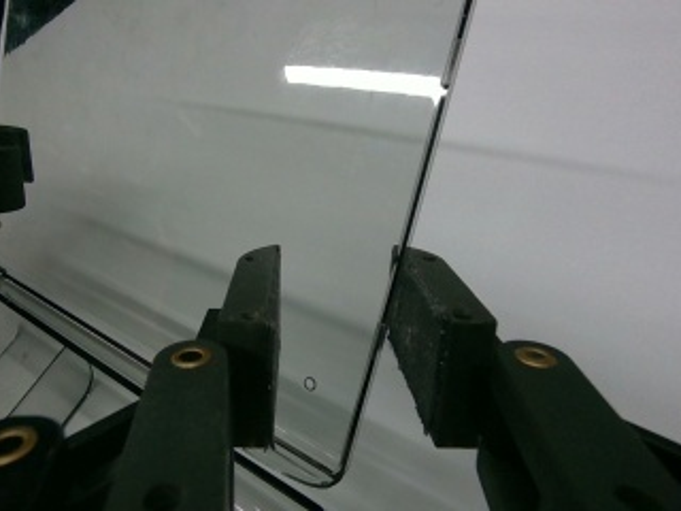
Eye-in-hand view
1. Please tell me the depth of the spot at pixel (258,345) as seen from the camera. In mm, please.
The spot at pixel (258,345) sits about 69 mm away.
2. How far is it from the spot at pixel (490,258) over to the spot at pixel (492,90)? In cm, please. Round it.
My estimate is 10 cm.
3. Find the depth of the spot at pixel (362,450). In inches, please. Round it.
Its depth is about 6 in.
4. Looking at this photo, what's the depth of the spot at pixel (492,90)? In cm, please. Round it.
That's 24 cm.
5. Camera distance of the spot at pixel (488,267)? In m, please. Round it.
Maybe 0.18 m.
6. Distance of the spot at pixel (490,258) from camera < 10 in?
yes
